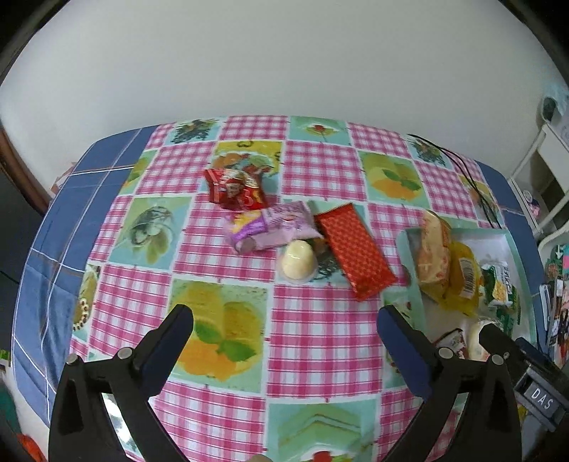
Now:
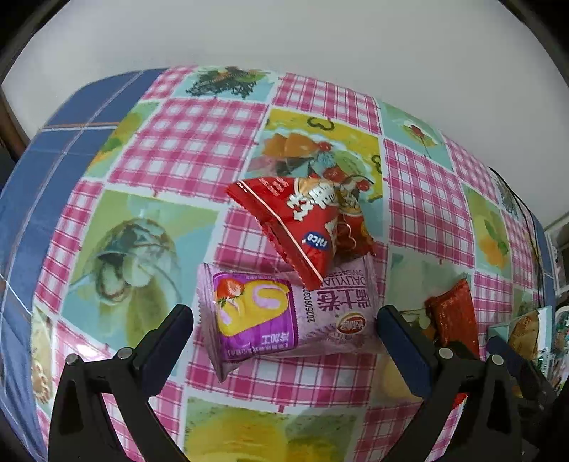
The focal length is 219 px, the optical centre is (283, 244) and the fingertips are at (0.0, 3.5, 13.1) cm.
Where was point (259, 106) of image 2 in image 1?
[212, 142]
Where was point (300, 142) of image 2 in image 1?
[231, 157]
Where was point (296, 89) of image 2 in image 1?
[233, 126]
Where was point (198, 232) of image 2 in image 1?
[183, 206]
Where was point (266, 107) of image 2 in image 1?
[215, 142]
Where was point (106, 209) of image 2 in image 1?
[136, 206]
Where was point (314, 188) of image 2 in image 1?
[231, 172]
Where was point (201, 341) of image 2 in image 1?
[183, 250]
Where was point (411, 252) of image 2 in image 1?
[299, 197]
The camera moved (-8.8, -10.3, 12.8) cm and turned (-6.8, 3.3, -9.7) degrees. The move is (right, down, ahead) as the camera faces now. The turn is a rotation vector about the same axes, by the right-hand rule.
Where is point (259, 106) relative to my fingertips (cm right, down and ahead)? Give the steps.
In image 1: (212, 142)
Lens distortion: too large to triangulate
Estimated depth ≈ 18.9 cm
Right of the camera ≈ -2.4 cm
Down from the camera ≈ -14.0 cm
From the fingertips = (right, down, depth) - fingertips = (-2.4, -14.0, 18.9) - (0.0, 3.5, 13.1) = (-2.4, -17.5, 5.8) cm
Between the fingers? no
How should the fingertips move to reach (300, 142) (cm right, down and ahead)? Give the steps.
In image 1: (231, 157)
Lens distortion: too large to triangulate
Estimated depth ≈ 17.6 cm
Right of the camera ≈ 1.5 cm
Down from the camera ≈ -8.9 cm
From the fingertips = (right, down, depth) - fingertips = (1.5, -8.9, 17.6) - (0.0, 3.5, 13.1) = (1.5, -12.4, 4.5) cm
Between the fingers? no
